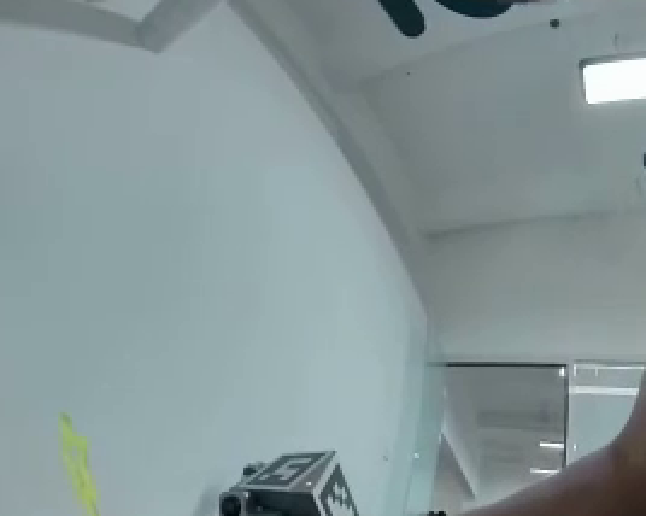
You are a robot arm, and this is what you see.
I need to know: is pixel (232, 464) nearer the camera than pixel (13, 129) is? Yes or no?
No

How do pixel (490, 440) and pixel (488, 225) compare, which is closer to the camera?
Pixel (488, 225)

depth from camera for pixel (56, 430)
Approximately 1.4 feet

